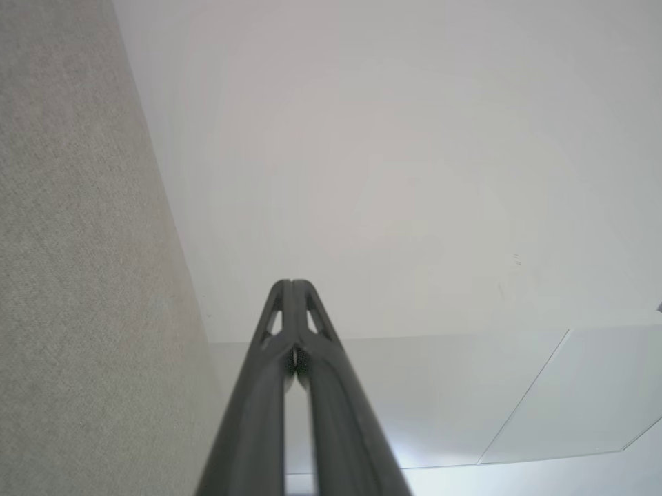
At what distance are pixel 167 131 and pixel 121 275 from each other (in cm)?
34.4

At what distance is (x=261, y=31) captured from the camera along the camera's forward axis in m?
0.438

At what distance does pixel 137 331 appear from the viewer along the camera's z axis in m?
0.288

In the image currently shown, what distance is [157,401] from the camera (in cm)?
32.8

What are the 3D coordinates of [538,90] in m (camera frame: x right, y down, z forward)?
(0.292, -0.224, 0.497)

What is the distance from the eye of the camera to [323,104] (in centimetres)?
49.7

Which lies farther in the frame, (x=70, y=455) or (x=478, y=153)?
(x=478, y=153)

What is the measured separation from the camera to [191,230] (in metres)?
0.625

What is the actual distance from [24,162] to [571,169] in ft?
2.265

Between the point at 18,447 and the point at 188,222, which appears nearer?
the point at 18,447

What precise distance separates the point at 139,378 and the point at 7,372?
15.0 cm

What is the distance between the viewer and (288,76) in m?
0.472

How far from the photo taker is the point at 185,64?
1.487 feet

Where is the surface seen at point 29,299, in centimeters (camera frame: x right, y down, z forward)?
(-16.4, 2.8, 16.4)

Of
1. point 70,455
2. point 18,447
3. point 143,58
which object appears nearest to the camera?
point 18,447

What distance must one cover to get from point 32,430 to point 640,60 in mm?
760

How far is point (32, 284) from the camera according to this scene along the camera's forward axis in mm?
167

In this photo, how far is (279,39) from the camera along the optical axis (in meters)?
0.445

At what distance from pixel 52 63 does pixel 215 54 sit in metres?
0.307

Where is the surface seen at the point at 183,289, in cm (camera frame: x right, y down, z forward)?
(-20.2, 5.7, 44.4)

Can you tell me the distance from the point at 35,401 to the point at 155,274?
17.9 cm

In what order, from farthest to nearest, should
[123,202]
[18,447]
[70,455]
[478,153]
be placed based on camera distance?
1. [478,153]
2. [123,202]
3. [70,455]
4. [18,447]

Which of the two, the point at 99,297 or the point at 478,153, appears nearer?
the point at 99,297
